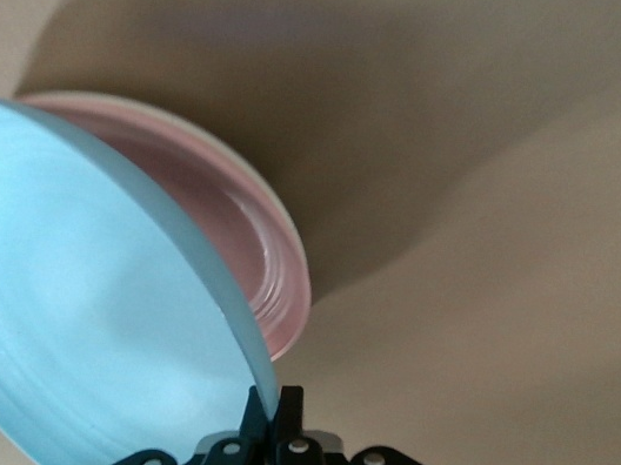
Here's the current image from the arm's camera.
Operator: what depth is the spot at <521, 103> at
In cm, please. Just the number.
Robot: 19.3
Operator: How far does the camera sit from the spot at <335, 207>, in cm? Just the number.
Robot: 22.9
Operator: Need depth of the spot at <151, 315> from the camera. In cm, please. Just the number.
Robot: 17.5
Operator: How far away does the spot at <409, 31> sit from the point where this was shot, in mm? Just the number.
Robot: 180
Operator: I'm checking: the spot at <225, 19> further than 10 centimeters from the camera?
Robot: yes
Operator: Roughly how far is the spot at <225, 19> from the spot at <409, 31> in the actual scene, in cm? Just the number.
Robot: 7.4
